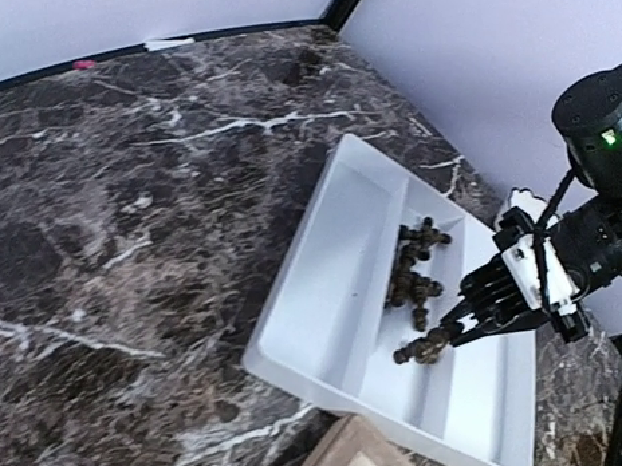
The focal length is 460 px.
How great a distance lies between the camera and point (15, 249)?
0.887 ft

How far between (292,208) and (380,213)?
0.332 ft

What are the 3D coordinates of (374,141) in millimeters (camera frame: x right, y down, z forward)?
(77, -111, 545)

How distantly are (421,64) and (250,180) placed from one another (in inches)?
16.99

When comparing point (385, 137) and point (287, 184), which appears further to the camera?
point (385, 137)

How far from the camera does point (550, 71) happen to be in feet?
1.89

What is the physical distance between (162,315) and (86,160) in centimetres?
14.6

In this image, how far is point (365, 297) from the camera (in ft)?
1.29

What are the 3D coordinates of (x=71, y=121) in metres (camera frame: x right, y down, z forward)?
(-0.204, -0.100, 0.352)

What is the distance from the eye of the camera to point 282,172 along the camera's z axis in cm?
43.5

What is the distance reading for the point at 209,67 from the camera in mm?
478

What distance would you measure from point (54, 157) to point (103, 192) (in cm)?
5.4

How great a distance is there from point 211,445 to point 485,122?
61.1 centimetres

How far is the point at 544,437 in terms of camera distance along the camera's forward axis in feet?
1.34

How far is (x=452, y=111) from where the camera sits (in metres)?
0.70

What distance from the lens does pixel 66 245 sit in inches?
11.50

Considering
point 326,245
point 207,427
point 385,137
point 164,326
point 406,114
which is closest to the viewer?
point 207,427

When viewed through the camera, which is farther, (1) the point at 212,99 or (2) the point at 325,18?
(2) the point at 325,18

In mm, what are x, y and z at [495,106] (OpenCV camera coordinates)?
(282, -197, 652)

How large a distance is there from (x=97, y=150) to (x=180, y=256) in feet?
0.39

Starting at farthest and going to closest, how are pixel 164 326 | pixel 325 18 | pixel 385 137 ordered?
pixel 325 18, pixel 385 137, pixel 164 326

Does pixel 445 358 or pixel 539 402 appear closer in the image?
pixel 445 358

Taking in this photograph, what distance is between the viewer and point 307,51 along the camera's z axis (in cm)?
59.9
